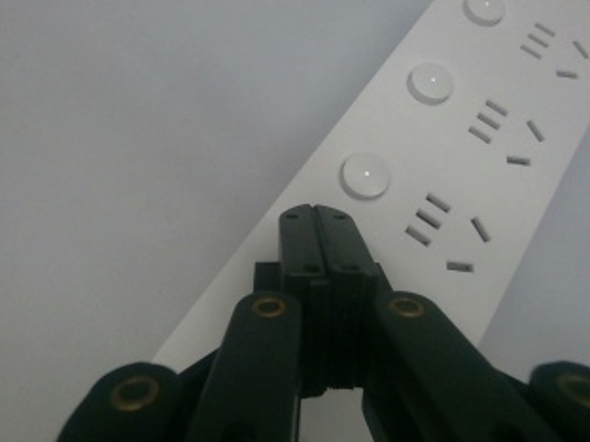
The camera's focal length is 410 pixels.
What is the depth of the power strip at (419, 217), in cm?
12.3
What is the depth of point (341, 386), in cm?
7.7
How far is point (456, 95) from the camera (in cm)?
14.1
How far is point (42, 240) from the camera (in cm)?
14.3
